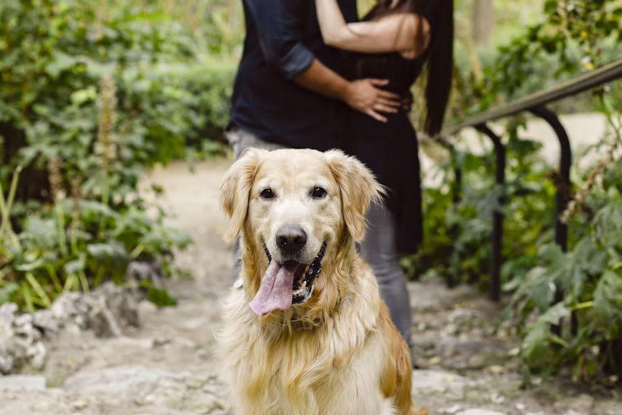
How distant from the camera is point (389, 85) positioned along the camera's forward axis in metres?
3.08

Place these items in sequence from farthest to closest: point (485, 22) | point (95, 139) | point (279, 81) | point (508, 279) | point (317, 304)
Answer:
point (485, 22) → point (95, 139) → point (508, 279) → point (279, 81) → point (317, 304)

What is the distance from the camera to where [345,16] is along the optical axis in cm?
298

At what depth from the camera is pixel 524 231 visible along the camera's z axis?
4.90 meters

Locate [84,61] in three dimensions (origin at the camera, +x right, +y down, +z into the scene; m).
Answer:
(-1.63, -1.05, 4.94)

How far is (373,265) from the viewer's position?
3230 millimetres

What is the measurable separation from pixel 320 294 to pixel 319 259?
119 millimetres

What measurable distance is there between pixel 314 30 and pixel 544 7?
1570mm

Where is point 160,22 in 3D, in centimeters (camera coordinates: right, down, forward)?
(-128, -157, 584)

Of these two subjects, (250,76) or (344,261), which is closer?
(344,261)

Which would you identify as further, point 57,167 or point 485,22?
point 485,22

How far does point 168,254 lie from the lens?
17.8 feet

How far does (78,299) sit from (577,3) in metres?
3.22

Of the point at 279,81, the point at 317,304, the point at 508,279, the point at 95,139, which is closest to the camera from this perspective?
the point at 317,304

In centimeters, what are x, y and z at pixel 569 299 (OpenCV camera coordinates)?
(112, 40, 297)

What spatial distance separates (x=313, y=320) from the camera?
2.28 meters

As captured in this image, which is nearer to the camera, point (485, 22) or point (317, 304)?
point (317, 304)

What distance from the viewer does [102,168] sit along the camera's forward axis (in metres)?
4.95

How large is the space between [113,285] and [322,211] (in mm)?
2528

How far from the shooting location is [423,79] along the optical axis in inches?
130

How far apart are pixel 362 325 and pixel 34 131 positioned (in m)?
3.46

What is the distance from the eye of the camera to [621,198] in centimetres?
301

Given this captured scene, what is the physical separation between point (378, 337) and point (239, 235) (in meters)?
0.71
